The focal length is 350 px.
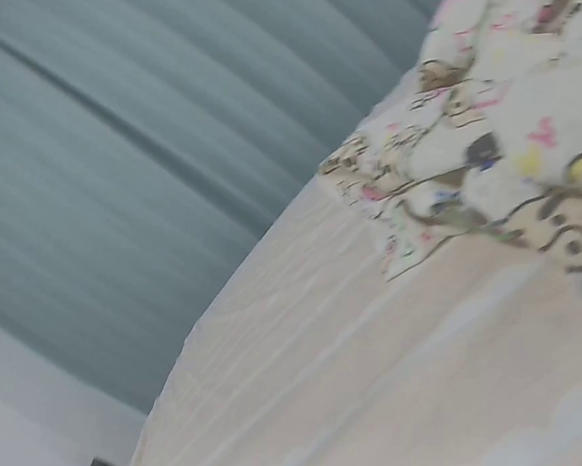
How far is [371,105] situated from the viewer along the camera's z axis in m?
1.375

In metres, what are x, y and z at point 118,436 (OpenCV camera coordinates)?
(-1.245, 1.287, 2.032)

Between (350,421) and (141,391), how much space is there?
7.971ft

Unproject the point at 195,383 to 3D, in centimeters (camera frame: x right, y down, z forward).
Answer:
(-20.9, 30.0, 68.0)

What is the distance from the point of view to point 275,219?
1.608 m

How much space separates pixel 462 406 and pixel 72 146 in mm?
1895

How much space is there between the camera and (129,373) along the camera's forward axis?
2.099 meters

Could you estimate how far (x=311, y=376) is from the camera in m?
0.253

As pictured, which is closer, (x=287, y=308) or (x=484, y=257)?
(x=484, y=257)

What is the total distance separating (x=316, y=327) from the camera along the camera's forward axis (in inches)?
12.29

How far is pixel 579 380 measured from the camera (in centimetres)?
8.3

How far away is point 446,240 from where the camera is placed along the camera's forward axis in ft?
0.717

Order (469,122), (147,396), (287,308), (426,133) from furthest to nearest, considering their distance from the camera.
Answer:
(147,396) > (287,308) > (426,133) > (469,122)

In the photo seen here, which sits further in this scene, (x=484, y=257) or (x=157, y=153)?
(x=157, y=153)

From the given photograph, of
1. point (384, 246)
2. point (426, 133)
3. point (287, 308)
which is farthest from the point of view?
point (287, 308)

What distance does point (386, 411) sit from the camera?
0.154 metres

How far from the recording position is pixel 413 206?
0.210 m

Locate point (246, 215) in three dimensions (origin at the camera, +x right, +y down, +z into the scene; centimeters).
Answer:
(-19.7, -8.0, 161.6)

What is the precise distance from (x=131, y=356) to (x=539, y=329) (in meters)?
2.329

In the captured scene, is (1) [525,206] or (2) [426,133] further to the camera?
(2) [426,133]

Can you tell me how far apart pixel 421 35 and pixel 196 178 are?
42.19 inches

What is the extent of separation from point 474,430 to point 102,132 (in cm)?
178.8

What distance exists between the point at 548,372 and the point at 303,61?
144.4cm
